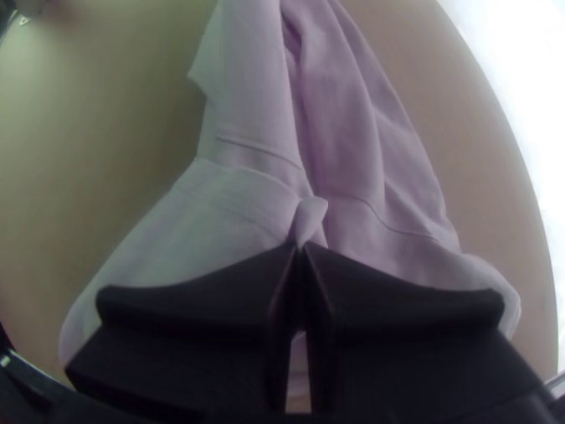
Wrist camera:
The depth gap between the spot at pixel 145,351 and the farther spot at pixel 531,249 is 22.9 cm.
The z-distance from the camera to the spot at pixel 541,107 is 33.6 cm.
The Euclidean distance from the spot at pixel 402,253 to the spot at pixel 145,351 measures 20.2 cm.
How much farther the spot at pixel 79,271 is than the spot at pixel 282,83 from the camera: 5.8 cm.
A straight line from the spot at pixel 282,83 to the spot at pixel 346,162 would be 8.7 cm long.
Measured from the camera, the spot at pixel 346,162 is 21.2 cm away.
